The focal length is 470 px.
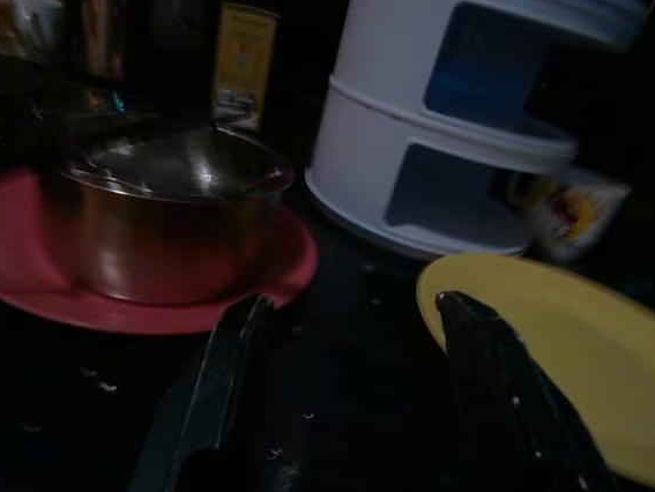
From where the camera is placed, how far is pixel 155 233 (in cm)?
23.1

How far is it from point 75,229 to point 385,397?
0.18 m

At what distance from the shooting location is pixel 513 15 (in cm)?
32.2

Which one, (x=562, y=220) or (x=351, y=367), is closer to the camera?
(x=351, y=367)

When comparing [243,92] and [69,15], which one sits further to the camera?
[243,92]

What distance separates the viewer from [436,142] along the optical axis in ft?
1.16

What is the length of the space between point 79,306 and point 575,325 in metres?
0.33

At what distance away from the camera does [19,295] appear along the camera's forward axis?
222mm

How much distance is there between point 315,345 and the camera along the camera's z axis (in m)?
0.27

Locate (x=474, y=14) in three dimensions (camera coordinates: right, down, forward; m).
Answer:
(0.104, -0.164, 0.336)

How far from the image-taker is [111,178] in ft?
0.73

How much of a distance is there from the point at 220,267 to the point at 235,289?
23mm

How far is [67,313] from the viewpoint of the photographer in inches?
8.56

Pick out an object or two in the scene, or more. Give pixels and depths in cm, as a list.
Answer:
- red plate (20, 267): 24.6 cm
- metal pot (165, 221): 22.9 cm

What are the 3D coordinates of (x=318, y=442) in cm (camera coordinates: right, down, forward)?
(-0.4, 8.7, 20.8)

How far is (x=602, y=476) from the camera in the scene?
63mm

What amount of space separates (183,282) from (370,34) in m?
0.24
